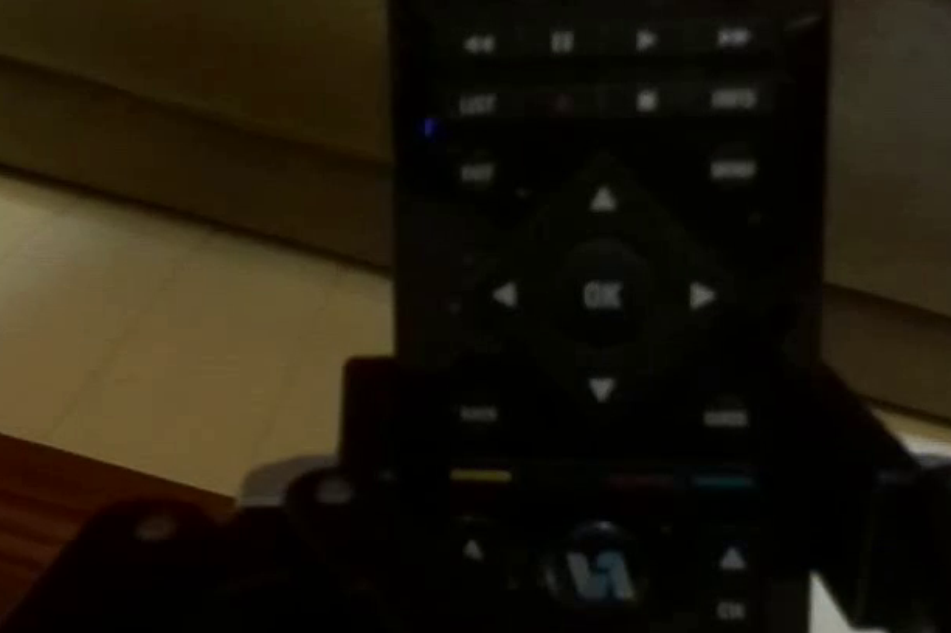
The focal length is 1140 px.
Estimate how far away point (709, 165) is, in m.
0.143
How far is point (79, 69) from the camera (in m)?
0.634
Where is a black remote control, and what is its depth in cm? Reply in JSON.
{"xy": [543, 401], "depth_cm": 14.9}
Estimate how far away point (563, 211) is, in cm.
14.5
